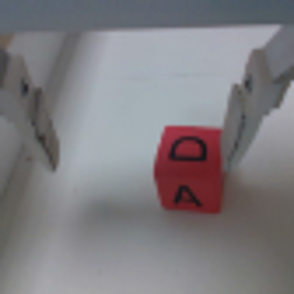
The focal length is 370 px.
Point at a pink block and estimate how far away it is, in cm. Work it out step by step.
Pixel: (187, 169)
Edge pixels: (189, 127), (189, 208)
Span in the image = 208 - 127 = 81 px
Real span ≈ 4.3 cm
Distance = focal length * real span / span in the image = 370 * 4.3 / 81 = 19.6 cm
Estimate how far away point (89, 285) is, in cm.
19.1
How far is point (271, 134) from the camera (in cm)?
23.3
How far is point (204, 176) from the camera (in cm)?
17.6
